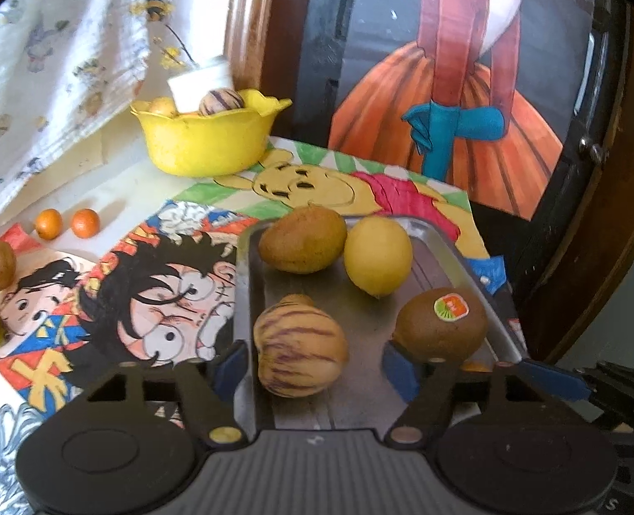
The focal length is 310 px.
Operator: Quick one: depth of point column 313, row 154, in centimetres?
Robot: around 48.9 cm
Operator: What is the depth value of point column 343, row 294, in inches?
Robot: around 9.6 in
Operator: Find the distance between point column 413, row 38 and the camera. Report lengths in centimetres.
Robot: around 53.3 cm
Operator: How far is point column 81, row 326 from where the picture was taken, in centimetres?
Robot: around 17.2 cm
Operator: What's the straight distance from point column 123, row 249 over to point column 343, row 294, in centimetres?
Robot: around 20.5 cm
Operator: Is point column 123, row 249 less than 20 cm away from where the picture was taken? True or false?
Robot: false
